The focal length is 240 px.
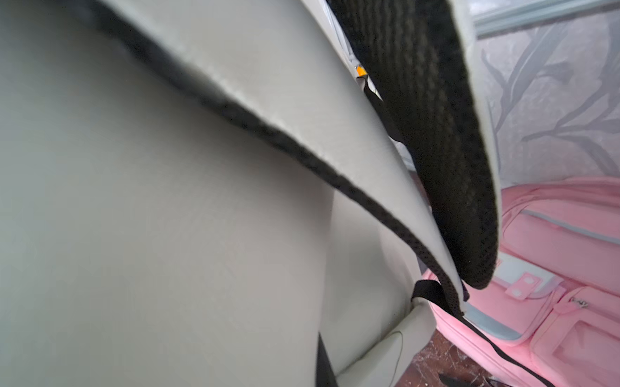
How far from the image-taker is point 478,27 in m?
0.48

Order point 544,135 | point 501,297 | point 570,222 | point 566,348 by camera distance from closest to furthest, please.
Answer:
point 566,348 → point 501,297 → point 570,222 → point 544,135

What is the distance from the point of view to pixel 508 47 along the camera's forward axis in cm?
49.2

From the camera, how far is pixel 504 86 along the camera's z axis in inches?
21.19

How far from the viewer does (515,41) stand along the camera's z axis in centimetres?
48.1

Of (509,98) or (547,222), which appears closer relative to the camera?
(547,222)

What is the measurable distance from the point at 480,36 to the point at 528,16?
0.10 metres

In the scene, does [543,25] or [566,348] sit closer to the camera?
[566,348]

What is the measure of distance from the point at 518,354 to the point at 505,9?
533mm

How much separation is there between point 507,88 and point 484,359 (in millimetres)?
499

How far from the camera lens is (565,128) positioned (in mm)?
503

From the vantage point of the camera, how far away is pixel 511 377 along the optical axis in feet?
1.17

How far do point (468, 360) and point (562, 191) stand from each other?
1.212 ft

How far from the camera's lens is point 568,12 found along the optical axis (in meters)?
0.39

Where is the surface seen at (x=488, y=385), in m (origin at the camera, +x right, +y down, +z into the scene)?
(0.283, 0.287, 0.394)

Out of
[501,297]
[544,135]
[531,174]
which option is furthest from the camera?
[531,174]

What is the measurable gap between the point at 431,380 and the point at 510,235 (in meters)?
0.30

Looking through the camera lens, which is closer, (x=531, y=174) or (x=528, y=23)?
(x=528, y=23)

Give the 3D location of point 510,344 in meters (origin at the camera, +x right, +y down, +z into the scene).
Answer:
(0.303, 0.215, 0.377)

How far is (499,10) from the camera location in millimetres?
452

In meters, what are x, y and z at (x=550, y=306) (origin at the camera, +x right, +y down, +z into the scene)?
(0.375, 0.166, 0.394)

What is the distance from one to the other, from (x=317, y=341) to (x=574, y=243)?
0.60 m

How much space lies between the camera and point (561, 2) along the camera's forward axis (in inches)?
15.23
